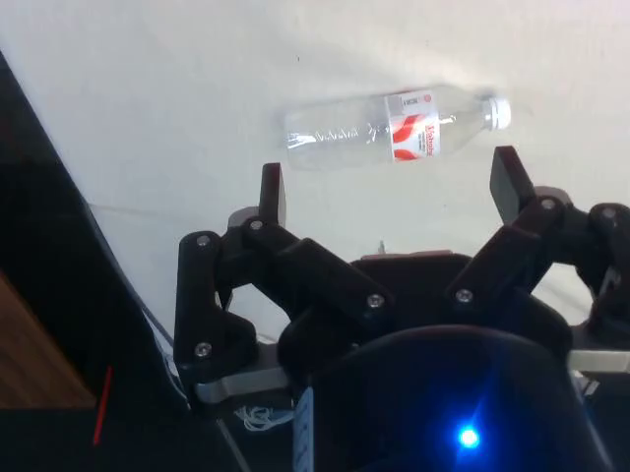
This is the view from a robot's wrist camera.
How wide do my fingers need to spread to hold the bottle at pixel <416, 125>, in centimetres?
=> 6.7 centimetres
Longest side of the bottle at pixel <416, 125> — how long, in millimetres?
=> 233 millimetres
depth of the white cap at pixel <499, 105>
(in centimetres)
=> 59.5 centimetres
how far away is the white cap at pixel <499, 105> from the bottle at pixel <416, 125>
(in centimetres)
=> 8.6 centimetres
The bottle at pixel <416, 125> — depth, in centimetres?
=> 58.6 centimetres
